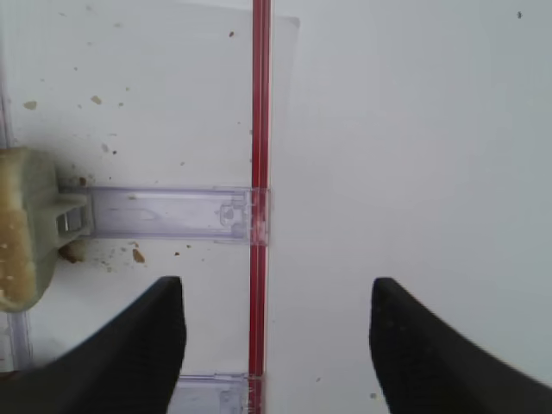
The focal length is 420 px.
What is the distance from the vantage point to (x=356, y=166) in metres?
0.270

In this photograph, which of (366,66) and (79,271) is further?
(79,271)

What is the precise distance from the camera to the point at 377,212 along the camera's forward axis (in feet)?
0.908

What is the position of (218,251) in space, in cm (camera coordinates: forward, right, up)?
(28.2, -4.0, -3.9)

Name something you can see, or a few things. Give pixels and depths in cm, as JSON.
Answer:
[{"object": "red strip", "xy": [260, 172], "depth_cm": 27.1}]

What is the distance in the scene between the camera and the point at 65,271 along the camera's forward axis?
0.934ft

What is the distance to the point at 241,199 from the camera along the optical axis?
0.901 ft

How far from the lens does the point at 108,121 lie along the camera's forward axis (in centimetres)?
26.4

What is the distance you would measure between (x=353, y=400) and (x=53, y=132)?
27.4 cm

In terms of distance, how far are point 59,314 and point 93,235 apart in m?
0.063

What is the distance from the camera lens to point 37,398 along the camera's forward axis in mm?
65

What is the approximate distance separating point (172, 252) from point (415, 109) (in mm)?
182

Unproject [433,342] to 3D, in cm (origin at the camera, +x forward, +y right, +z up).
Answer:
(8.3, 3.0, -2.9)

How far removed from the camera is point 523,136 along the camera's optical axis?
0.872 feet

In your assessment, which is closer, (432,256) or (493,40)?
(493,40)

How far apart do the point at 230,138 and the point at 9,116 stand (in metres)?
0.137

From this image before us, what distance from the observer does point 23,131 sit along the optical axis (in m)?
0.265

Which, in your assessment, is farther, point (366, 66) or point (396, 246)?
point (396, 246)
